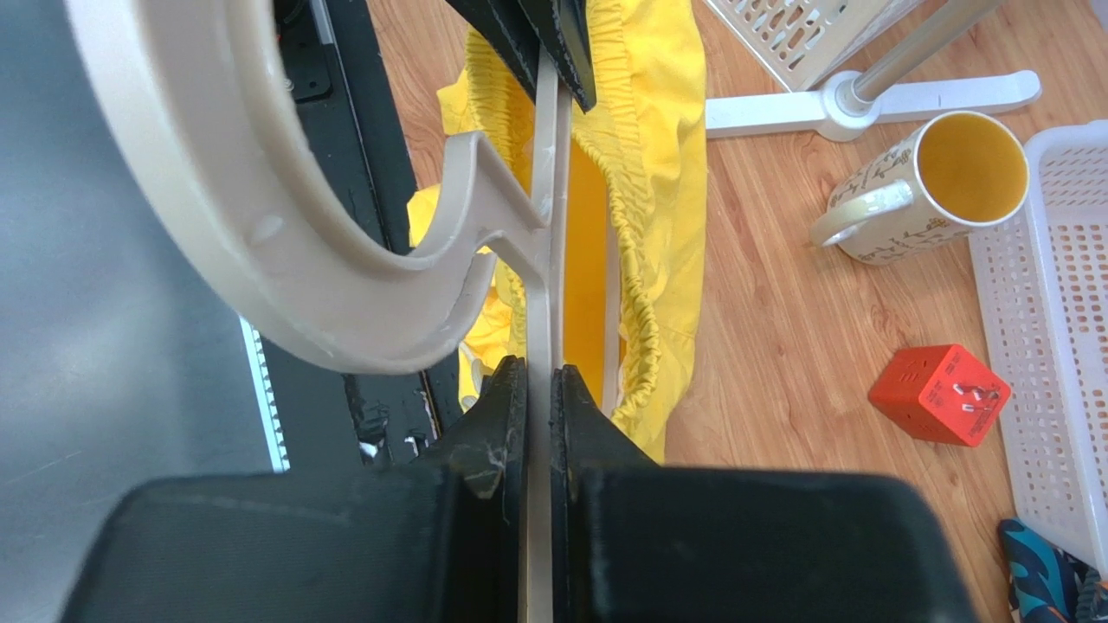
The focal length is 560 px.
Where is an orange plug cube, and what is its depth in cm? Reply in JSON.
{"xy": [940, 394], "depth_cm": 42.3}
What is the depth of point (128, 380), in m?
0.439
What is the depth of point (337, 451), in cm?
44.0
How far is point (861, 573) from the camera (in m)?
0.031
